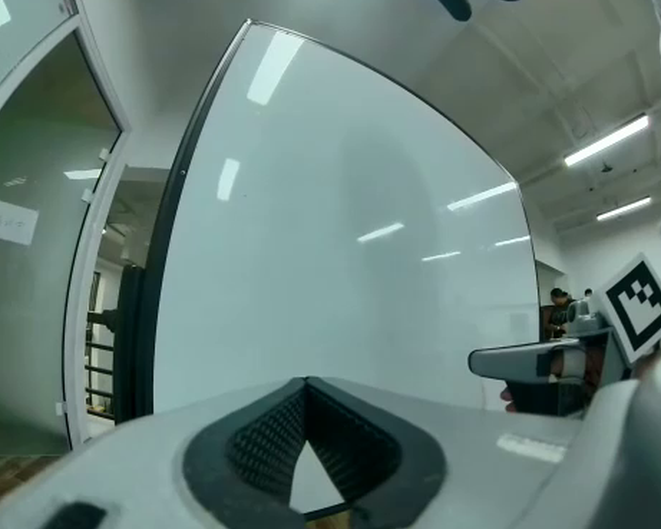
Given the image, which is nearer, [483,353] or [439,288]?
[483,353]

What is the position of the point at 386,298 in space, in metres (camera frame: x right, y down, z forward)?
(0.082, 0.049, 0.312)

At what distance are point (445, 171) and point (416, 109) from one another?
190 mm

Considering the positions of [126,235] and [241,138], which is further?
[126,235]

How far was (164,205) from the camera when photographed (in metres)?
0.189

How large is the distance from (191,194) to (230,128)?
0.374ft

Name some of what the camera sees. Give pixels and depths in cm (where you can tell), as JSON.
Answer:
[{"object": "whiteboard", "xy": [352, 227], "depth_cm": 30.6}, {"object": "glass partition", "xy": [22, 270]}]

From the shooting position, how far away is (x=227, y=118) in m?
0.246

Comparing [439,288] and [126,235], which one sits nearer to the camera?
[439,288]

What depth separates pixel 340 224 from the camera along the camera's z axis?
29.7 cm

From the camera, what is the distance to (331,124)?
33.5 centimetres

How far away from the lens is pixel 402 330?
317 mm

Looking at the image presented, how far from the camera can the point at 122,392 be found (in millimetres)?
128

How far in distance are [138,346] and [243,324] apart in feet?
0.362

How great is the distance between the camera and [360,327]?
0.281m

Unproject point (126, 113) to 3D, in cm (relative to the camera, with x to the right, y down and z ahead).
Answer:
(-143.0, -115.4, 98.7)

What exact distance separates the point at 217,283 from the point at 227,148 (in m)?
0.174

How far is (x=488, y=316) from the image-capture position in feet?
1.515
